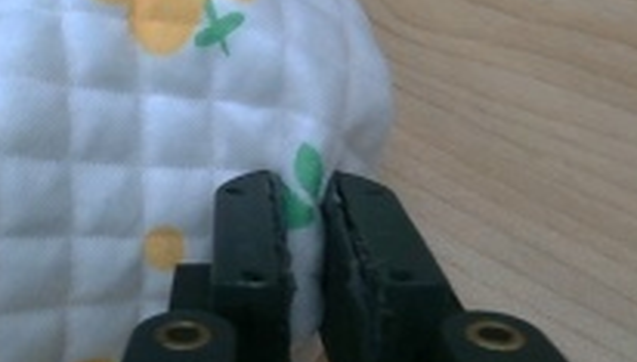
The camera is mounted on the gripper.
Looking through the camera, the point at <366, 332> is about 8 cm away.
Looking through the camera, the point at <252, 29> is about 9 cm away.
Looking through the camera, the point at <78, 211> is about 9 cm away.
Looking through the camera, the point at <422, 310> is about 7 cm away.
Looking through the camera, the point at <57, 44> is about 8 cm away.
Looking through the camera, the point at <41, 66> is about 8 cm away.
